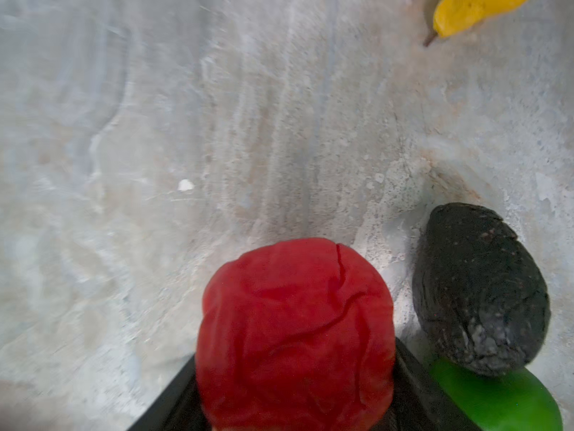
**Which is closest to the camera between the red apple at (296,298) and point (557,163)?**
the red apple at (296,298)

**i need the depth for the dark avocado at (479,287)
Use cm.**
10 cm

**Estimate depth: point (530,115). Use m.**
0.15 m

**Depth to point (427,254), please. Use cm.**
13 cm

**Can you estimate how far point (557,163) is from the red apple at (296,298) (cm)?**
20 cm

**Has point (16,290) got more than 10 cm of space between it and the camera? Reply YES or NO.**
YES

